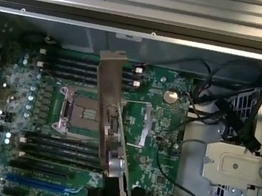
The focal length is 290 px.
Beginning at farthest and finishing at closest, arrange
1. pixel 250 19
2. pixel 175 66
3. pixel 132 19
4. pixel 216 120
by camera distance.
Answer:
pixel 250 19 > pixel 216 120 > pixel 175 66 > pixel 132 19

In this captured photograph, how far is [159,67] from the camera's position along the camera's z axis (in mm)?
441

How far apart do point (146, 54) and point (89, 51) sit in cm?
9.2

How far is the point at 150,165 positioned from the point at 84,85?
0.15m

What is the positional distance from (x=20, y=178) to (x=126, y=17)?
27.6cm

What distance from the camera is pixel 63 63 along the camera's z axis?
428 mm

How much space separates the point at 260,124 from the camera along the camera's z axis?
361mm

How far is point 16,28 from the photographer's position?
370 mm

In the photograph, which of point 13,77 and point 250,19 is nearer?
point 13,77

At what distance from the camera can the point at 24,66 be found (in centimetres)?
42.6

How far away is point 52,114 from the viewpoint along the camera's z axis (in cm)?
42.1

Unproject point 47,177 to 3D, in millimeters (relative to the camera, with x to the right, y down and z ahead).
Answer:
(-124, 118, 410)

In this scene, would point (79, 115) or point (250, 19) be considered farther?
point (250, 19)

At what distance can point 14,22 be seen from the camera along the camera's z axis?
336mm

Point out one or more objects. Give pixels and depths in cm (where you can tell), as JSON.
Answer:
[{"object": "motherboard", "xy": [44, 130], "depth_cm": 41.7}, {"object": "gpu", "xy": [112, 130]}, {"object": "bare processor socket", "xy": [72, 111], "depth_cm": 42.1}]

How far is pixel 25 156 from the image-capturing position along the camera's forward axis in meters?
0.39

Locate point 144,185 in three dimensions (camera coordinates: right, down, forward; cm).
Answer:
(1.9, 12.7, 42.0)

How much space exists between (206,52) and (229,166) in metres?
0.14
